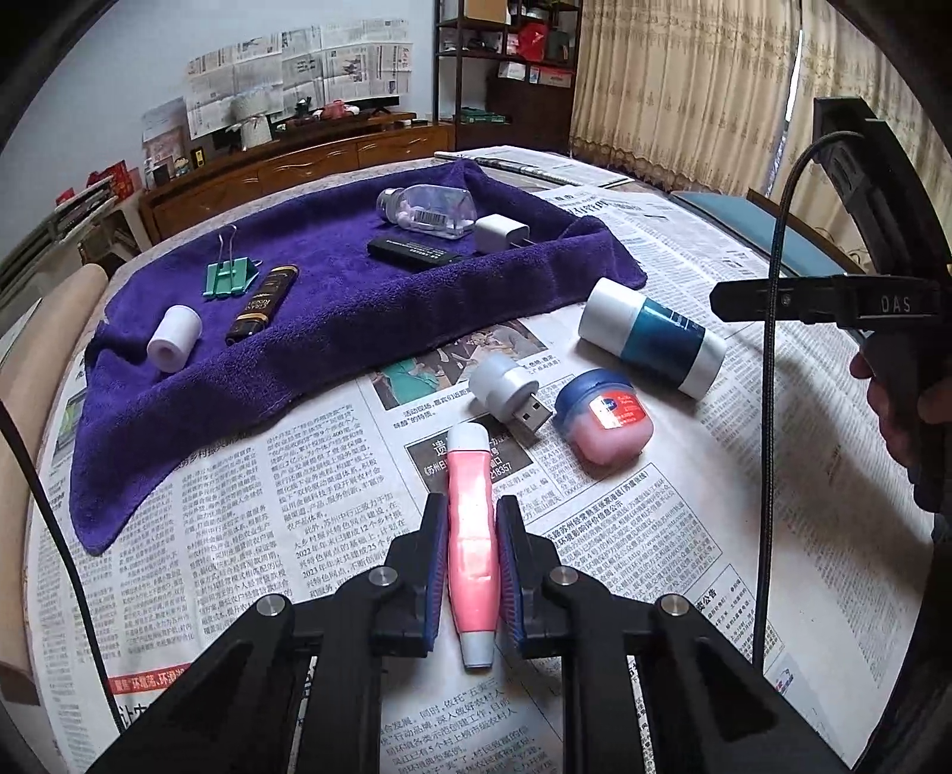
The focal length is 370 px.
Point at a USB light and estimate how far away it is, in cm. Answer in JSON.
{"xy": [505, 393], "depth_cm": 14.2}
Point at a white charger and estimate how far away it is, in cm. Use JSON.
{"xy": [500, 234], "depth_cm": 21.8}
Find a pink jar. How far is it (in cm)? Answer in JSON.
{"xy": [603, 423], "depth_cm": 13.5}
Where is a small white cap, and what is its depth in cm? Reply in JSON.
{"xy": [173, 338], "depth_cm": 15.4}
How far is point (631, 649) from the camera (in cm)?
6.4
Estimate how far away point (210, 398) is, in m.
0.128
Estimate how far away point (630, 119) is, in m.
1.715
